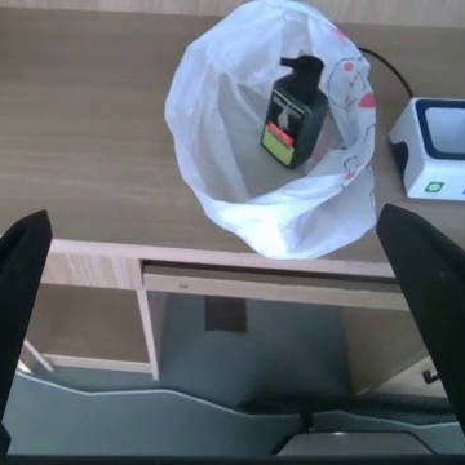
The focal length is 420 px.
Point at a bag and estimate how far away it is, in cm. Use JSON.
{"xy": [278, 194], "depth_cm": 40.5}
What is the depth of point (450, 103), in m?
0.510
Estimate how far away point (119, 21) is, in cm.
70.8
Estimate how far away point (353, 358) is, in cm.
108.6
